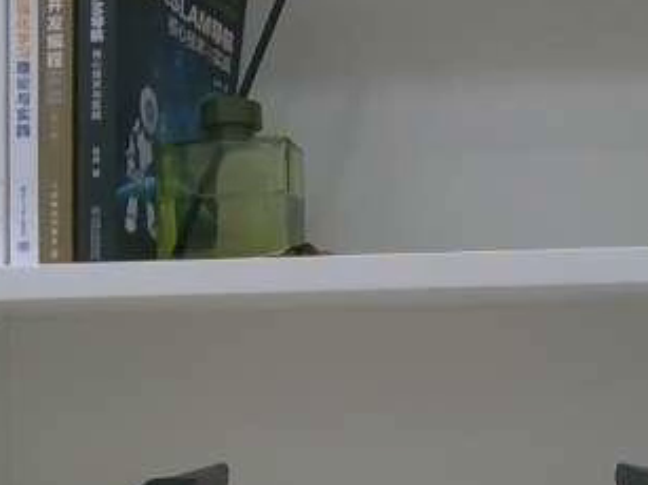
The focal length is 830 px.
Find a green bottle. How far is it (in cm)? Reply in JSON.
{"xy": [231, 188], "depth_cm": 53.7}
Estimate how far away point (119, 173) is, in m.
0.487
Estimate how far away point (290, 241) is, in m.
0.539
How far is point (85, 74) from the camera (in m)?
0.485
